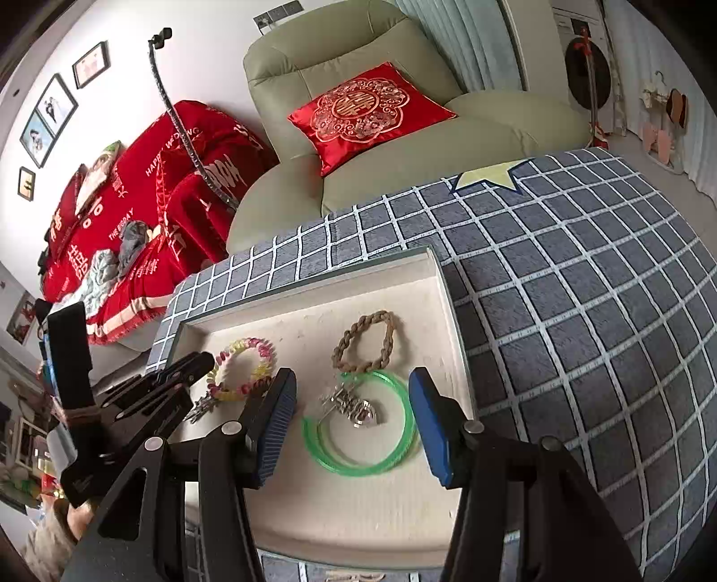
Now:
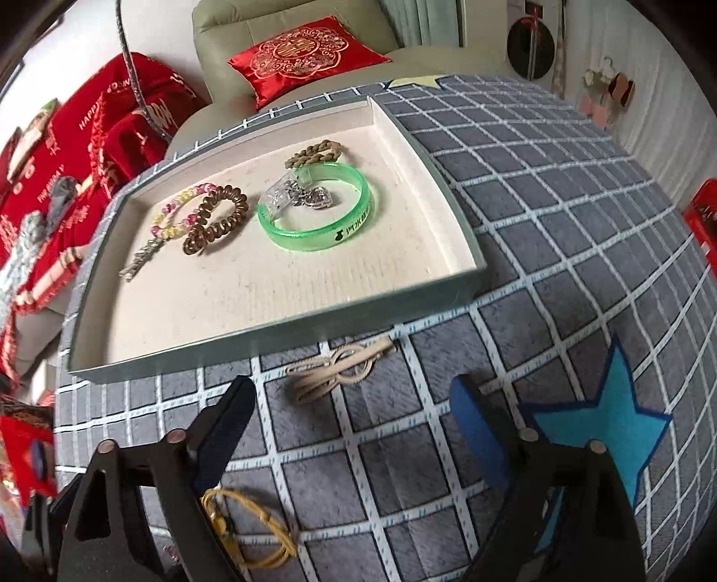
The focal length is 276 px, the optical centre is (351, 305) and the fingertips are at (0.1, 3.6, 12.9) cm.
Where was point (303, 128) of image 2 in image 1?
[358, 283]
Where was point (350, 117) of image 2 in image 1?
[409, 272]
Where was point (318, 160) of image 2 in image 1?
[367, 370]
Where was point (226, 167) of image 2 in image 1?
[279, 314]
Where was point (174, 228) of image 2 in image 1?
[228, 392]
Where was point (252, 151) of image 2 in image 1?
[305, 304]
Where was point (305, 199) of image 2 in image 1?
[350, 412]
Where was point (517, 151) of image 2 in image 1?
[596, 319]
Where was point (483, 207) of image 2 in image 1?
[533, 435]
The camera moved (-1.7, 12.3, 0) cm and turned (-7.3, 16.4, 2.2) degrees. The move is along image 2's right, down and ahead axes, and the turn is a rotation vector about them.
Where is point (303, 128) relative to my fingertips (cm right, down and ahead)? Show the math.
Same point in image 1: (358, 283)
Lens distortion: too large to triangulate
Depth by eye ≈ 21.8 cm
Right of the camera ≈ -4.5 cm
Down from the camera ≈ -16.7 cm
From the fingertips = (right, down, depth) - fingertips = (-4.5, -16.7, 21.8) - (0.1, 3.6, 12.9) = (-4.6, -20.3, 8.9) cm
Would closing now pinch that exact spot? no
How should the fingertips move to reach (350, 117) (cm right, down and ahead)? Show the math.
Same point in image 1: (409, 272)
Lens distortion: too large to triangulate
Depth by eye ≈ 21.7 cm
Right of the camera ≈ 0.0 cm
Down from the camera ≈ -17.8 cm
From the fingertips = (right, down, depth) - fingertips = (0.0, -17.8, 21.7) - (0.1, 3.6, 12.9) = (-0.1, -21.4, 8.8) cm
Would closing now pinch that exact spot? no
